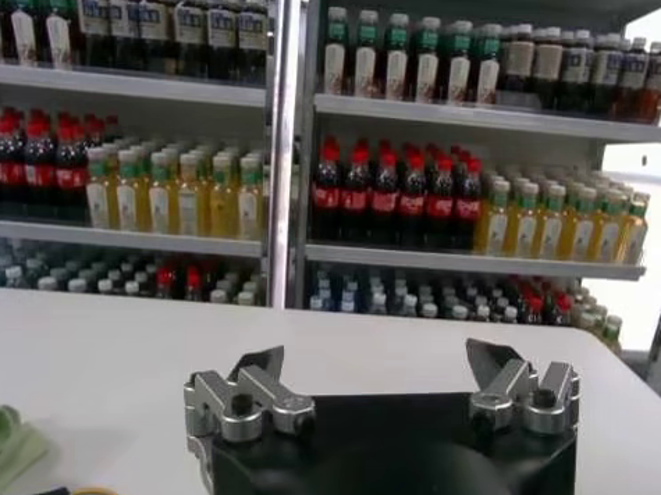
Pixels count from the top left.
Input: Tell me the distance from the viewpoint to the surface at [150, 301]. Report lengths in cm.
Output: 62.0
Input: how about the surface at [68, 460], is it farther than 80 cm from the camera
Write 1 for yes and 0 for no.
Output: 0
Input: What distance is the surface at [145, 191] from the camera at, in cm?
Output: 116.4
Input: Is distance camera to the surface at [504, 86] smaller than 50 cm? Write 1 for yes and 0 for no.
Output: 0
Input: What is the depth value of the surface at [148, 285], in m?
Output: 1.261
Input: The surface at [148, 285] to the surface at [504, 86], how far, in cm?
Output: 105.8
